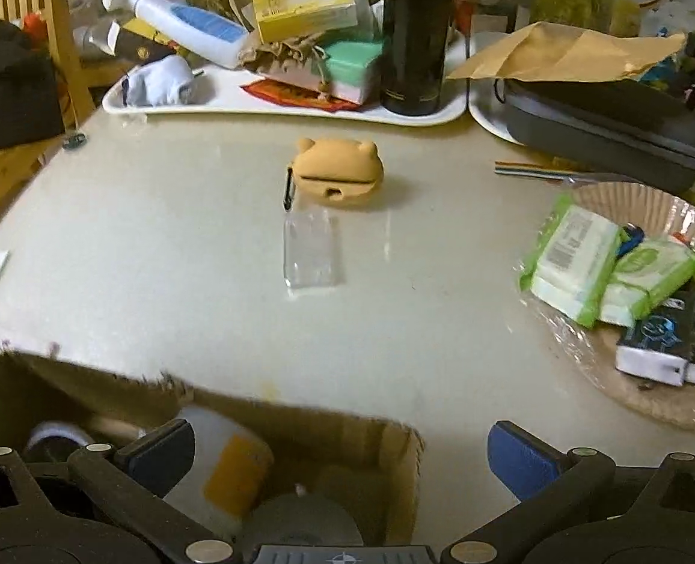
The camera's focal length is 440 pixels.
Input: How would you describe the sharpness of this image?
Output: Slightly soft and grainy
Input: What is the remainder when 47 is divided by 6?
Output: The remainder is 5.
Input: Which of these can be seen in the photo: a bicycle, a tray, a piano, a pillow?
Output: Tray
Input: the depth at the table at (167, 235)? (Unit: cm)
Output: ~34.9 centimeters.
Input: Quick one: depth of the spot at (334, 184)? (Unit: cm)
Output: ~33.8 centimeters.
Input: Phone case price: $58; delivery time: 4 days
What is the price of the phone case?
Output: $58
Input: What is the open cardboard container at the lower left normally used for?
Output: Storing or carrying things
